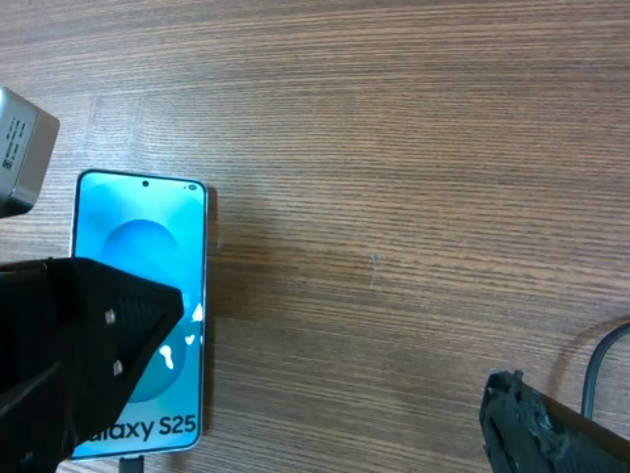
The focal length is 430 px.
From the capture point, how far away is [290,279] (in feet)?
0.758

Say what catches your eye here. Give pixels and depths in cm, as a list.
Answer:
- phone [142, 230]: 21.3 cm

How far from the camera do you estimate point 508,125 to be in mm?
226

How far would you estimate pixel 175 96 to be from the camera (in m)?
0.261

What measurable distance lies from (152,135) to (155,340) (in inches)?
5.32

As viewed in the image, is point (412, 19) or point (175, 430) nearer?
point (175, 430)

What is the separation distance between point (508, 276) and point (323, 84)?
5.60 inches

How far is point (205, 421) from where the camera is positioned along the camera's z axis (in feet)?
0.742

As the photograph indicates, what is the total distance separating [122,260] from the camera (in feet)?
0.680

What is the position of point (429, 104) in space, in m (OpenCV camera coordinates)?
(0.061, -0.071, 0.235)

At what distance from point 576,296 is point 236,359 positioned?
170 millimetres

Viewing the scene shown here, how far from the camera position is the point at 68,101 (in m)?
0.274

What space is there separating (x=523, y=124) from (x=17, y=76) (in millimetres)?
328

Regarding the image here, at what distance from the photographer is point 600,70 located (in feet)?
0.736

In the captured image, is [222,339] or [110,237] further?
[222,339]

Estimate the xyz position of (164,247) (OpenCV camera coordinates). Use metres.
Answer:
(-0.079, 0.006, 0.218)

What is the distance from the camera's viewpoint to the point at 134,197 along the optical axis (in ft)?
0.700

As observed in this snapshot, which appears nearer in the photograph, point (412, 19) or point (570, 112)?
point (570, 112)
